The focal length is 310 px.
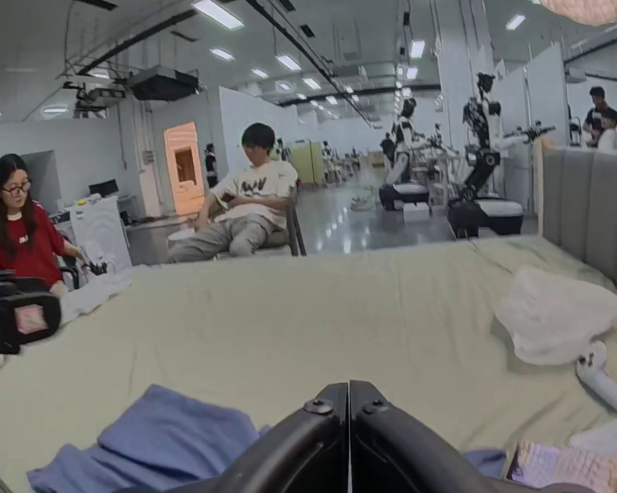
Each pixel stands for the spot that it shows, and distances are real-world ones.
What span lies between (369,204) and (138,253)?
3.85 meters

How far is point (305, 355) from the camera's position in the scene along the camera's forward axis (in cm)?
58.8

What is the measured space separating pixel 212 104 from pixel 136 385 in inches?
307.02

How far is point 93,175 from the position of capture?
6.26 meters

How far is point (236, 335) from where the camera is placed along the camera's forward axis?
0.70 metres

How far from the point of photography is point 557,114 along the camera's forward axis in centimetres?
196.0

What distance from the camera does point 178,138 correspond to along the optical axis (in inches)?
288.66

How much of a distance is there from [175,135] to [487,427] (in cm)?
851.4

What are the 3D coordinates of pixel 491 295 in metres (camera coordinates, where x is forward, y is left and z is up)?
(0.667, -0.451, -0.123)

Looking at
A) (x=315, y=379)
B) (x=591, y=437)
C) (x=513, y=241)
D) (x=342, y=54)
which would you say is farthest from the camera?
(x=342, y=54)

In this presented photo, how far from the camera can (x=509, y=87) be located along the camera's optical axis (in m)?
2.96

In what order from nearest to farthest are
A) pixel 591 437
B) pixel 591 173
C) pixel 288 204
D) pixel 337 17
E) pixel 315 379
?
pixel 591 437
pixel 315 379
pixel 591 173
pixel 288 204
pixel 337 17

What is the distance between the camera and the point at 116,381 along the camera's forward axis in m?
0.56

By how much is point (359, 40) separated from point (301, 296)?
8319 mm

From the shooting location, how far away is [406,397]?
0.43 metres

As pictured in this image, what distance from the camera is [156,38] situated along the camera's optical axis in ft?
18.99

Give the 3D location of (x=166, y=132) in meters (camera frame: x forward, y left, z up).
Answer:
(7.257, 3.786, 2.948)

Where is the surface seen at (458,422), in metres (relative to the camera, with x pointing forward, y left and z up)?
(0.355, -0.205, -0.254)

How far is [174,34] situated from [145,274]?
7.40m

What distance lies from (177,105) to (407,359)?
8.39 meters

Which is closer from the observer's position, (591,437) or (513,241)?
(591,437)

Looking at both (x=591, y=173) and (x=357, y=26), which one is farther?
(x=357, y=26)
